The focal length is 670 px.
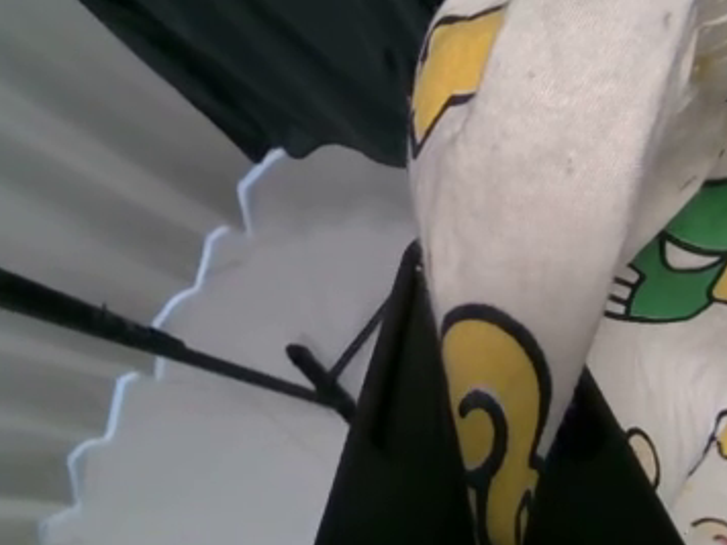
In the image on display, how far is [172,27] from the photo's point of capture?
30.53 inches

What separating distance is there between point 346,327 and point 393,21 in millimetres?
794

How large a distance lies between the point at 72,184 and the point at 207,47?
28.03 inches

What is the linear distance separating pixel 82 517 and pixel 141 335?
2.947 ft

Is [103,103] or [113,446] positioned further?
[113,446]

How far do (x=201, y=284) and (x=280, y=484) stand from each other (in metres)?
0.56

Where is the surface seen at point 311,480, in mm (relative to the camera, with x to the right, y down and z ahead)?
(-99, 410, 1311)

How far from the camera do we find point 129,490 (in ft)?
5.04

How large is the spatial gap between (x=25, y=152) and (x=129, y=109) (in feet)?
0.71

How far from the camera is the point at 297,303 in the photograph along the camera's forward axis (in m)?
1.49

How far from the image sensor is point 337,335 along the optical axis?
55.28 inches

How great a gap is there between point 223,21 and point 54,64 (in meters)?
0.65

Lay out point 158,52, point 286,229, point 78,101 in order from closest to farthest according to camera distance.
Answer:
point 158,52 → point 78,101 → point 286,229

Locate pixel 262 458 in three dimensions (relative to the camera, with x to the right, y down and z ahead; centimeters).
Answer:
(-20.5, 38.6, 138.8)

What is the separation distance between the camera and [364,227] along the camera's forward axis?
1476 millimetres

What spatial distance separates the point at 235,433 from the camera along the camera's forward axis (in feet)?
4.74

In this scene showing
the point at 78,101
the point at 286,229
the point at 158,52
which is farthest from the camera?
the point at 286,229

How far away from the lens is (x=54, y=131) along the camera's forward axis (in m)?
1.29

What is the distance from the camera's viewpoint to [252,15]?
73.3cm

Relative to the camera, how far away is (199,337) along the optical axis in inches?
63.14

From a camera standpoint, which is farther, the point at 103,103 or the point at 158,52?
the point at 103,103

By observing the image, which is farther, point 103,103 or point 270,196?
point 270,196

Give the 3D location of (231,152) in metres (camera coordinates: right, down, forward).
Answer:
(-0.312, -0.289, 1.616)
